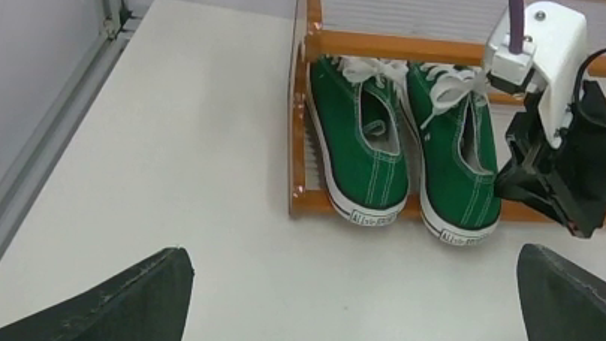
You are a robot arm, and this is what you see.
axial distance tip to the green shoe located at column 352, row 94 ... 30.3 cm
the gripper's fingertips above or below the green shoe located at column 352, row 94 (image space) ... below
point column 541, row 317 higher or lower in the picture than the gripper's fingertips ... lower
